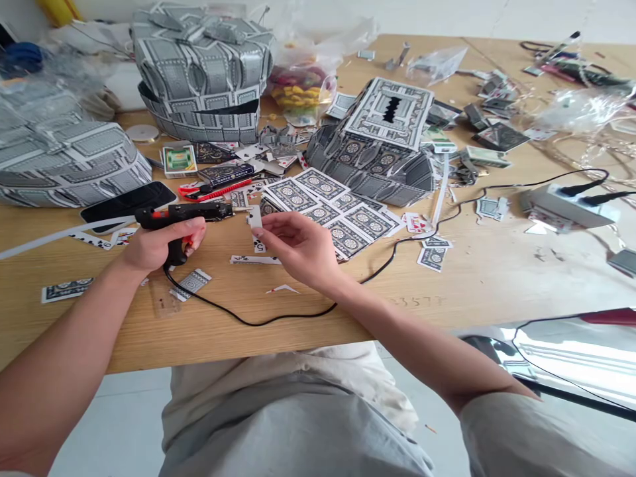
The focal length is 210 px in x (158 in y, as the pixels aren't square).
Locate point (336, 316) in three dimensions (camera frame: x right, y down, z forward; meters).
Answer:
(0.024, 0.153, 0.326)

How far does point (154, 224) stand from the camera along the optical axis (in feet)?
0.606

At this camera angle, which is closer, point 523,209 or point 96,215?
point 96,215

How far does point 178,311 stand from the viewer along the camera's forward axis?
0.820ft

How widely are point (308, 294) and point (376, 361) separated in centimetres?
28.3

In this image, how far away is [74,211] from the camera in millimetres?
257

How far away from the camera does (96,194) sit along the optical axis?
0.833ft

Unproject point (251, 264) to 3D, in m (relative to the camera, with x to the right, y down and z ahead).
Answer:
(-0.104, 0.055, 0.311)

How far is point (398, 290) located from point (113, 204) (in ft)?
1.722

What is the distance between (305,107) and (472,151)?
0.407 meters

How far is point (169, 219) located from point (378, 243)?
0.335 meters

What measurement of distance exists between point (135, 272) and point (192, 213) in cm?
11.7

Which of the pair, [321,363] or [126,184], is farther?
[321,363]

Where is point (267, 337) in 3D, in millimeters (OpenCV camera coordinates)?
(-70, 180, 278)

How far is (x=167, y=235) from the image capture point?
183 millimetres

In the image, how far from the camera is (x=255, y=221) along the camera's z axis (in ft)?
0.830

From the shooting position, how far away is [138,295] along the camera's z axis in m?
0.244

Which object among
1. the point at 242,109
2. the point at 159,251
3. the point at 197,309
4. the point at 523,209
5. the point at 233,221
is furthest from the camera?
the point at 523,209

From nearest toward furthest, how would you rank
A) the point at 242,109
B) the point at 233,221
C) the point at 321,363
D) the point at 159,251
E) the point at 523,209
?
the point at 159,251
the point at 233,221
the point at 321,363
the point at 242,109
the point at 523,209

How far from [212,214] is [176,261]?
0.332 feet

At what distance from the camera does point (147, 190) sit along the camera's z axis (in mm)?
331

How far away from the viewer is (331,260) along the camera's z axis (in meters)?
0.253

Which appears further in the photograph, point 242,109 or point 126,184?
point 242,109
